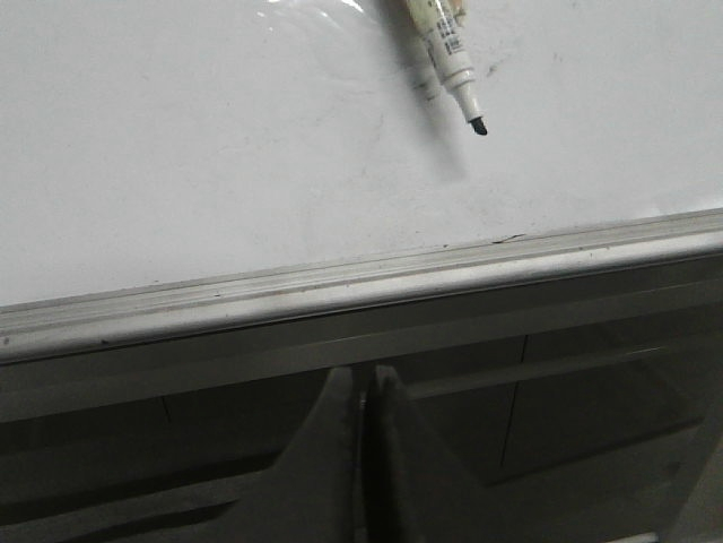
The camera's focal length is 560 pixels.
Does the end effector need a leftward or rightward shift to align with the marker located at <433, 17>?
Right.

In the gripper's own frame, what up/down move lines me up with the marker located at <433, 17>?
3.1 in up.

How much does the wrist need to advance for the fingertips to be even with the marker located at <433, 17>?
Approx. 5.8 in.

